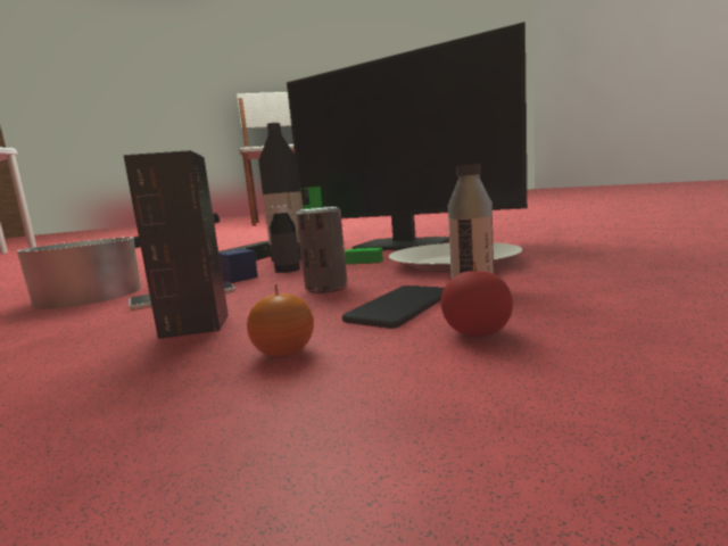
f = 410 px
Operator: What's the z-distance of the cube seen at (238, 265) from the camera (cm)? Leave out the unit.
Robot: 75.3
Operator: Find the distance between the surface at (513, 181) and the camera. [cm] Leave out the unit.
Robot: 90.5
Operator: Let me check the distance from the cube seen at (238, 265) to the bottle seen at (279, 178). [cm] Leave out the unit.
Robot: 26.3
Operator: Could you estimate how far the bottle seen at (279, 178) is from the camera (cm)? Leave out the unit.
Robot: 92.2
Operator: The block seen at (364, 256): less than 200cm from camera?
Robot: yes
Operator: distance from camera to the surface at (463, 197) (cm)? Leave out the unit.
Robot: 51.4
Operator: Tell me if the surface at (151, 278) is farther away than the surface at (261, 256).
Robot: no
